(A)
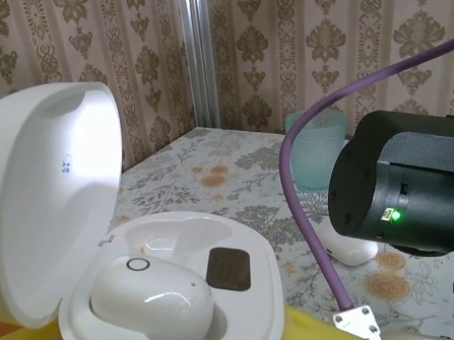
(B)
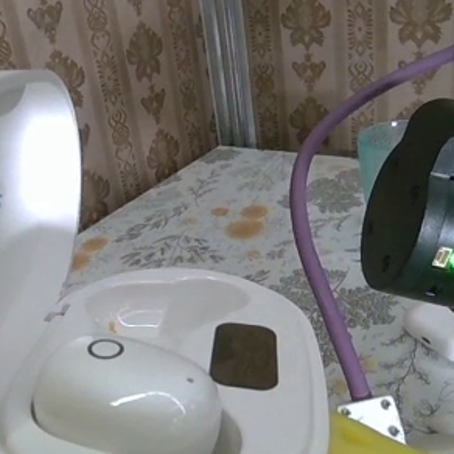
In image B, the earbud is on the left.
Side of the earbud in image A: left.
